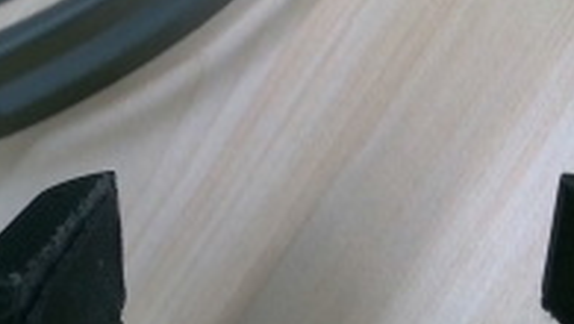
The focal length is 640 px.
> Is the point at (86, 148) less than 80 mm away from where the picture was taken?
no
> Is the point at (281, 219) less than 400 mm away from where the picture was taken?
yes
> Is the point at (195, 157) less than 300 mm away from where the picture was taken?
yes
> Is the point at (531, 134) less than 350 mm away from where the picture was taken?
yes
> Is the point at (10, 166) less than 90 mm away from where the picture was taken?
no
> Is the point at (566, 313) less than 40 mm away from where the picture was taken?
no
